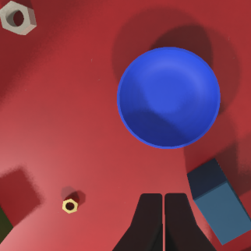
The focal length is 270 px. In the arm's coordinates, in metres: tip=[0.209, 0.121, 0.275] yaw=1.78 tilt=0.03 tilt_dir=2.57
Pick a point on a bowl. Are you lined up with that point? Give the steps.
Bowl: at (168, 97)
Going straight down, the gripper lands at: (158, 104)
Error right in the picture: about 0.012 m
Error up in the picture: about 0.009 m
Picture right, in the arm's axes = (cos(yaw), sin(yaw)) = (cos(1.78), sin(1.78)) = (-0.208, 0.978)
Picture up, in the arm's axes = (-sin(yaw), cos(yaw)) = (-0.978, -0.208)
Move = error right * picture right + error up * picture up = 0.012 * (-0.208, 0.978) + 0.009 * (-0.978, -0.208) = (-0.011, 0.010) m
Target = tip + move = (0.209, 0.121) + (-0.011, 0.010) = (0.198, 0.131) m
Distance to move = sqrt((-0.011)^2 + 0.010^2) = 0.015 m
Lined up (within 0.02 m)? 0.015 < 0.02, so yes
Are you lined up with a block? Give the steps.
Block: at (218, 202)
Going straight down, the gripper lands at: (158, 104)
Error right in the picture: about 0.065 m
Error up in the picture: about -0.102 m
Picture right, in the arm's axes = (cos(yaw), sin(yaw)) = (cos(1.78), sin(1.78)) = (-0.208, 0.978)
Picture up, in the arm's axes = (-sin(yaw), cos(yaw)) = (-0.978, -0.208)
Move = error right * picture right + error up * picture up = 0.065 * (-0.208, 0.978) + (-0.102) * (-0.978, -0.208) = (0.086, 0.085) m
Target = tip + move = (0.209, 0.121) + (0.086, 0.085) = (0.295, 0.206) m
Distance to move = sqrt(0.086^2 + 0.085^2) = 0.121 m
Lined up (within 0.02 m)? 0.121 >= 0.02, so no
